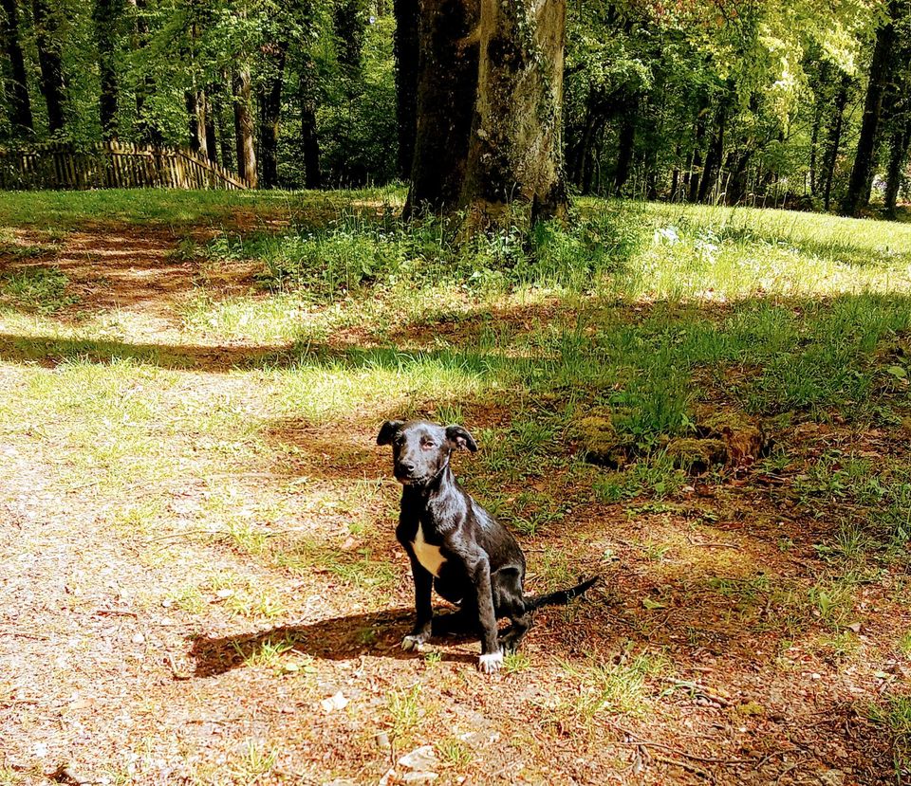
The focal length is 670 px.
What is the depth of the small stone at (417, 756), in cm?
233.6
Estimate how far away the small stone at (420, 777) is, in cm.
226.6
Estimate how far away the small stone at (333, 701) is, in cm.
263.3
